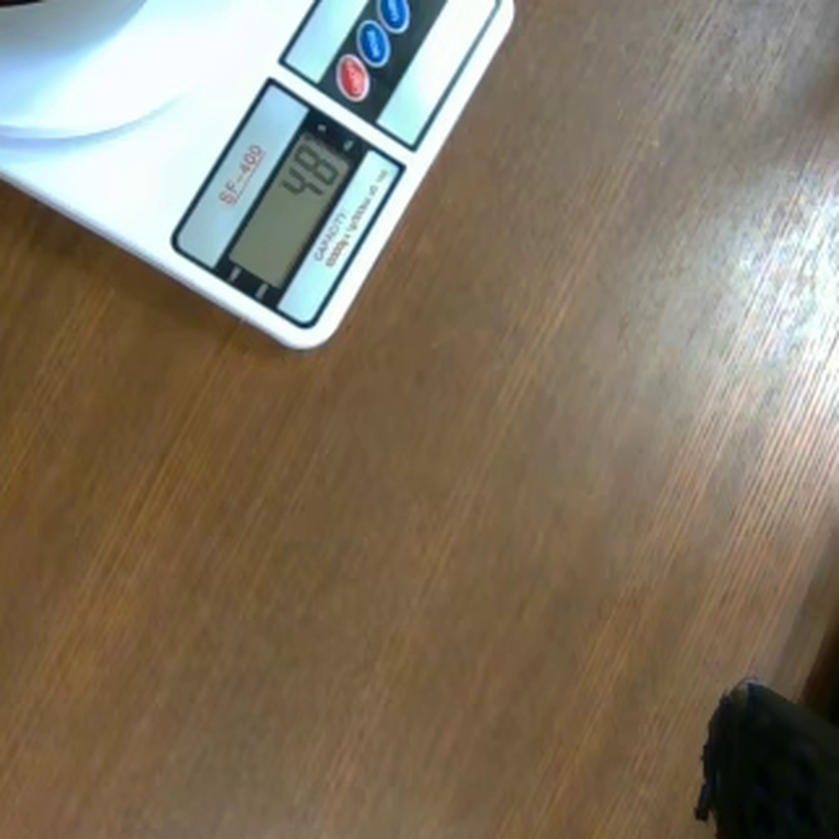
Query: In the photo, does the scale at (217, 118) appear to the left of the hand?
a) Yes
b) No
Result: a
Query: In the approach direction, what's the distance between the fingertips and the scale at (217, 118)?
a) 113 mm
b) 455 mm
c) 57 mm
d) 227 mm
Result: d
